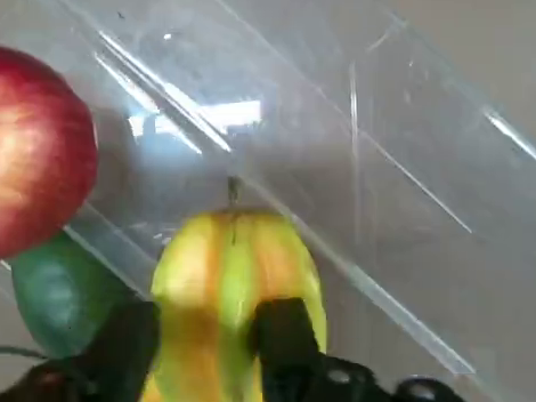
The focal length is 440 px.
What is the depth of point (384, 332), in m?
0.31
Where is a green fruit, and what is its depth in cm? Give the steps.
Position in the image: (66, 290)
Edges: (26, 324), (93, 257)
Size in the image = √((93 - 26)² + (324 - 257)²) = 95 px
True size ≈ 4.8 cm
Depth = focal length · true size / size in the image = 440 · 4.8 / 95 = 22.2 cm
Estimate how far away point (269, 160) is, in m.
0.30
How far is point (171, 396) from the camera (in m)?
0.15
